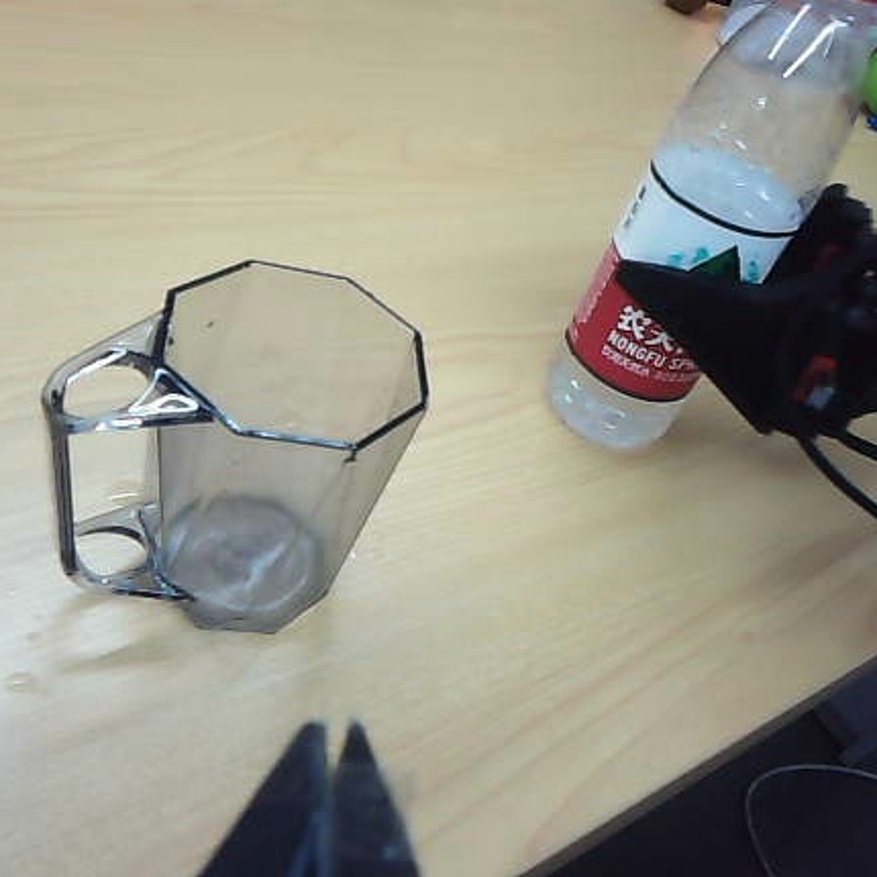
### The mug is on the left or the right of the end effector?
left

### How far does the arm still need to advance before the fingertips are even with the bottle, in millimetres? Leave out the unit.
289

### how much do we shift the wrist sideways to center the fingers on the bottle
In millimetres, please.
right 122

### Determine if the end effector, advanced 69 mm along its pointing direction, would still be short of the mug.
yes

